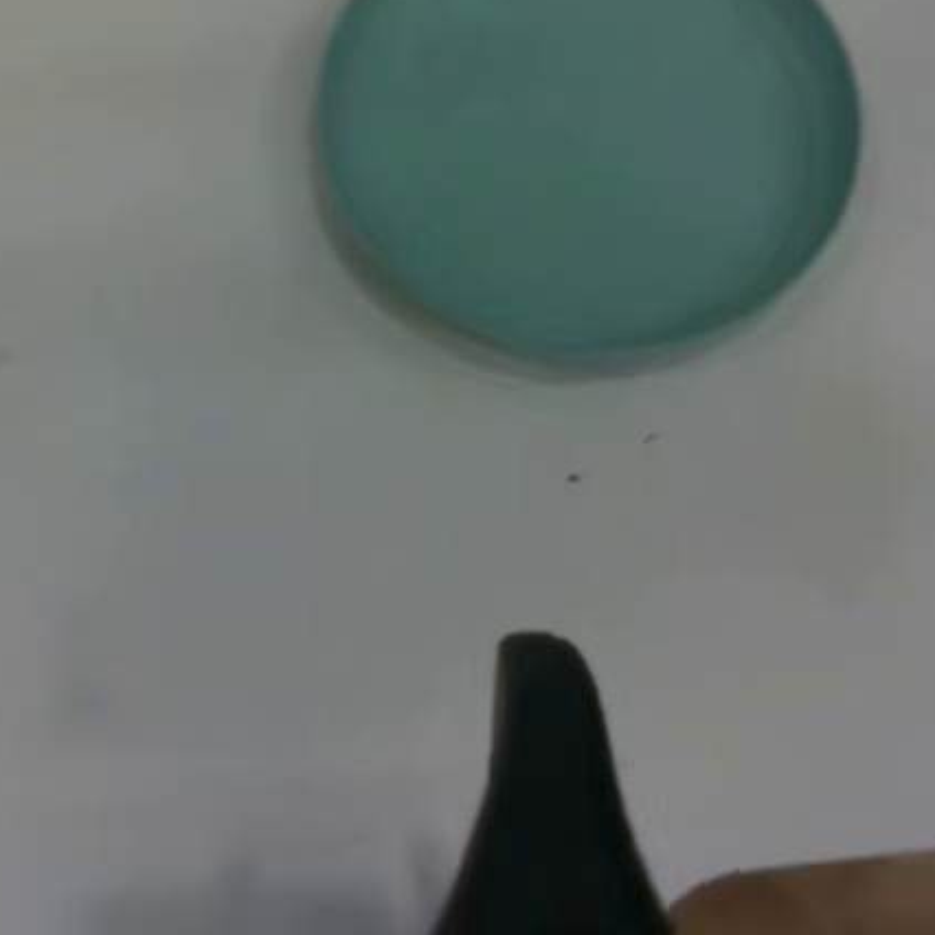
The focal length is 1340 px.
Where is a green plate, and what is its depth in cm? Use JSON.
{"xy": [589, 102], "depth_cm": 52.0}
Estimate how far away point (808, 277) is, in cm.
49.9
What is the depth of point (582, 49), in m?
0.527
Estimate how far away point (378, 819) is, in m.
0.438
